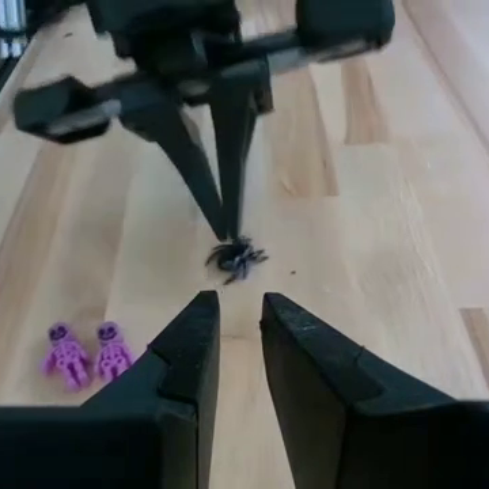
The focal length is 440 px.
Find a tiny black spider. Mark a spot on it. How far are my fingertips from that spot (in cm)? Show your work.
Where the fingertips would meet: at (248, 318), depth ≈ 10.9 cm
Tiny black spider: at (238, 256), depth ≈ 24.5 cm
Ahead = object depth - fingertip depth = 24.5 - 10.9 = 13.6 cm
Right of the fingertips ≈ 0.8 cm
Down from the fingertips ≈ -1.1 cm
Total distance = √(ahead² + right² + down²) = √(13.6² + 0.8² + (-1.1)²) = 13.7 cm
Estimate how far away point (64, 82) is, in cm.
21.1
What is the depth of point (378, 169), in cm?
27.9
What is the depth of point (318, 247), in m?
0.245
